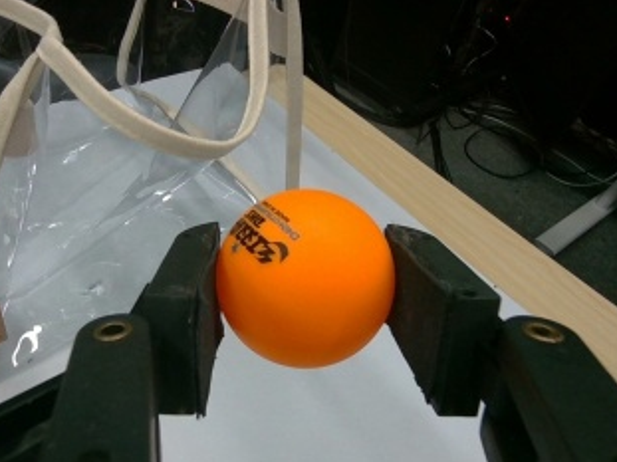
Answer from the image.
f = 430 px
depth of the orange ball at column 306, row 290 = 3.1 in
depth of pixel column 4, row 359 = 9.9 in
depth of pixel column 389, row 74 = 63.2 in
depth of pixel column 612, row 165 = 65.1 in
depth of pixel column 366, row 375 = 11.5 in
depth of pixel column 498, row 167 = 62.4 in
